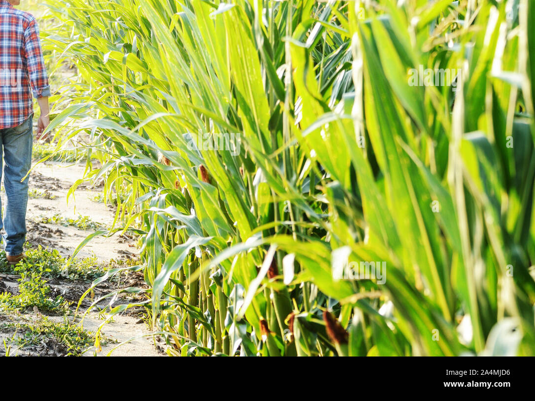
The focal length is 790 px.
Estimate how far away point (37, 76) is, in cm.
467.5
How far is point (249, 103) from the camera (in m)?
2.746
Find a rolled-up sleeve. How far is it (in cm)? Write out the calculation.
Pixel: (35, 61)
Edge pixels: (29, 21), (41, 96)
Size in pixels = sqrt((41 - 29)**2 + (96 - 21)**2) = 76 px
True size ~ 45.0 cm
Depth = focal length * true size / size in pixels = 790 * 45.0 / 76 = 467.8 cm
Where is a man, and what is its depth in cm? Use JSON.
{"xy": [1, 104], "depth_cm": 462.0}
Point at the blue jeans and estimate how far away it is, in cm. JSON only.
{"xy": [12, 184], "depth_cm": 476.7}
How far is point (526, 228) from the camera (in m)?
2.328
